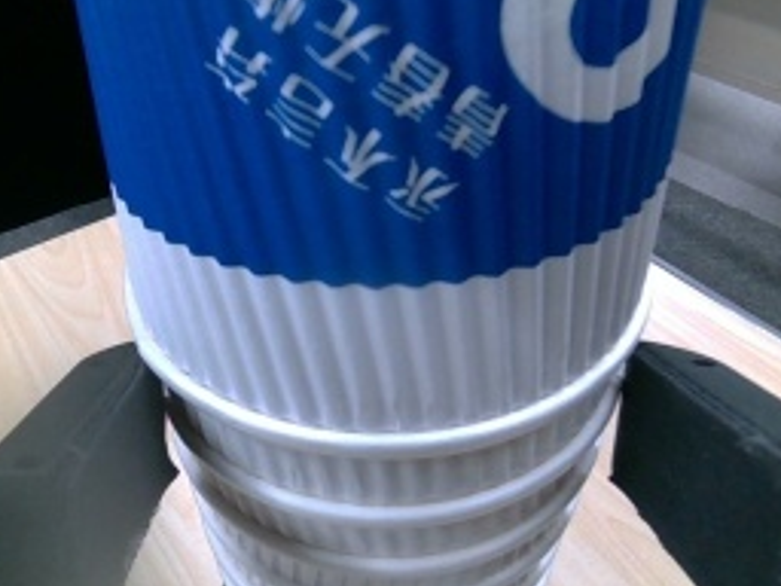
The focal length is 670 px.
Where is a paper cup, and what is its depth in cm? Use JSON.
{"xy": [388, 138], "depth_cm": 4.8}
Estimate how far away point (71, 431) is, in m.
0.070
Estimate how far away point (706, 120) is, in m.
1.766
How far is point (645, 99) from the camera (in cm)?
5.3
